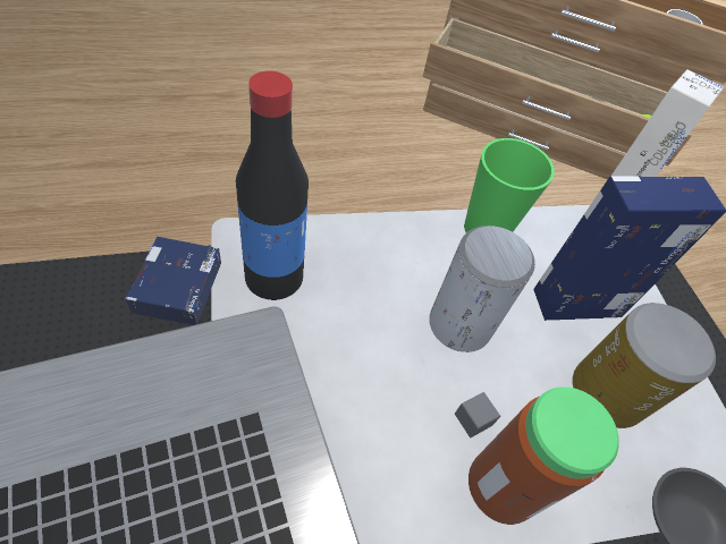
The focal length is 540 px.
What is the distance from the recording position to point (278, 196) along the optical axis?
1.398 feet

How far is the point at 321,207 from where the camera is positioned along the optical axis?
1.574 meters

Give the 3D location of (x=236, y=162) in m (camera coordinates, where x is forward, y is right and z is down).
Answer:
(1.640, -0.386, -0.334)

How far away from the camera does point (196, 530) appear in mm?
401

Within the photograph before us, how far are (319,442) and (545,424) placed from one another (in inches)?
7.60

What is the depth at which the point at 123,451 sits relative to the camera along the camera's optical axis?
427 mm

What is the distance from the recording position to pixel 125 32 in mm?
1960

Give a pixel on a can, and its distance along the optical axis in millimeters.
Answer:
(646, 363), 424 millimeters

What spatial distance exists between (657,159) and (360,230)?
0.314 m

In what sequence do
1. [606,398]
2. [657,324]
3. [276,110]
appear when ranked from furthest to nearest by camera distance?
1. [606,398]
2. [657,324]
3. [276,110]

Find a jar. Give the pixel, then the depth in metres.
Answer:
[543,456], 0.336 metres

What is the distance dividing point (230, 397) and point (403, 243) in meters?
0.256

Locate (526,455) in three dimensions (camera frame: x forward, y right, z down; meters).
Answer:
(0.348, 0.106, 0.119)

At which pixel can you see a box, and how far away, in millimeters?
[175,281], 508 millimeters

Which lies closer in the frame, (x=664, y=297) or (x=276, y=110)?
(x=276, y=110)

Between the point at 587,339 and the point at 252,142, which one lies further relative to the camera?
the point at 587,339

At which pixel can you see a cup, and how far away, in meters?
[500,195], 0.541 meters

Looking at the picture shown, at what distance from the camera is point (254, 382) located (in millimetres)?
474

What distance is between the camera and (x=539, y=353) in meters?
0.543

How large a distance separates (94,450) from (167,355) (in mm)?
94

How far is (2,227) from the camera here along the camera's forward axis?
1.398 metres
